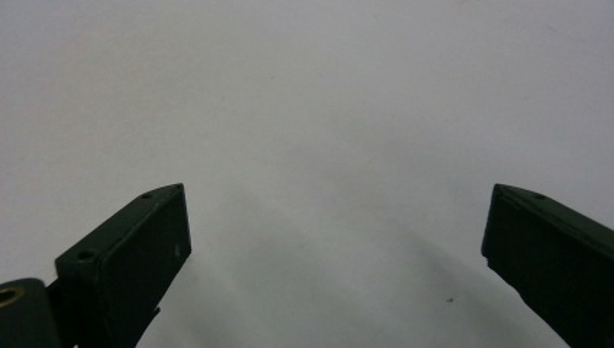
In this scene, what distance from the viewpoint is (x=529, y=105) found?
160mm

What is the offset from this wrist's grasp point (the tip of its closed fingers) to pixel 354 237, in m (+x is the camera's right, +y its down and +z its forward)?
(0.009, 0.018, 0.008)

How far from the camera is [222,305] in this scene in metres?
0.106

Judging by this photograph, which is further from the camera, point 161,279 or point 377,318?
point 377,318

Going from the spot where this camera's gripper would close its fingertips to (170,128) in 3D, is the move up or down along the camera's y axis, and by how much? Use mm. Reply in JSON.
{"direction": "up", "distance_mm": 29}

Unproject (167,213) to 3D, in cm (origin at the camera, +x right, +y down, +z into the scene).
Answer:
(-3.4, 1.0, 7.7)

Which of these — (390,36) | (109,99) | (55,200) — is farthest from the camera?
(390,36)

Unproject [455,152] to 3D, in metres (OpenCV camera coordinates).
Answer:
(0.068, -0.009, 0.142)

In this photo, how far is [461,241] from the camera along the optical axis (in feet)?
0.389

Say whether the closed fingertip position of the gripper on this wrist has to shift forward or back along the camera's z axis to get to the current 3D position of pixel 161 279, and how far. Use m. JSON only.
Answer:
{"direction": "back", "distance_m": 0.038}

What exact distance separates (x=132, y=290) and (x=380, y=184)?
3.87 inches

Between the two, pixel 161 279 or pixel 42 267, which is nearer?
pixel 161 279

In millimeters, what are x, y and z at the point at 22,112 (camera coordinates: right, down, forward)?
(-145, -31, 160)

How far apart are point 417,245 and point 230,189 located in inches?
3.06

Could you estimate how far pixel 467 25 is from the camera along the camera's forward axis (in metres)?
0.201

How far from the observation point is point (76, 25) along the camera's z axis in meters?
0.207

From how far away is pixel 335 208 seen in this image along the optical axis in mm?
127

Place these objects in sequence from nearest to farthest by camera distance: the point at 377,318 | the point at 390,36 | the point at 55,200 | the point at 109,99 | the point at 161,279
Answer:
the point at 161,279 → the point at 377,318 → the point at 55,200 → the point at 109,99 → the point at 390,36

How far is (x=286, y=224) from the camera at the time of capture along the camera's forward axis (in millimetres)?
123

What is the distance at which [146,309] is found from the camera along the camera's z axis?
0.225 ft

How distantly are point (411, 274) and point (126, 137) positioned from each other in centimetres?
14.0

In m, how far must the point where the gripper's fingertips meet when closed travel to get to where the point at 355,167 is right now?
0.030

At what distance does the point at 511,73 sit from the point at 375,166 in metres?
0.105

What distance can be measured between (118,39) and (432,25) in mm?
200

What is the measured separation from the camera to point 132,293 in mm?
63

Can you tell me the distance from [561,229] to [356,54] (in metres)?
0.146

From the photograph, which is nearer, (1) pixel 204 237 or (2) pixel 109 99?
(1) pixel 204 237
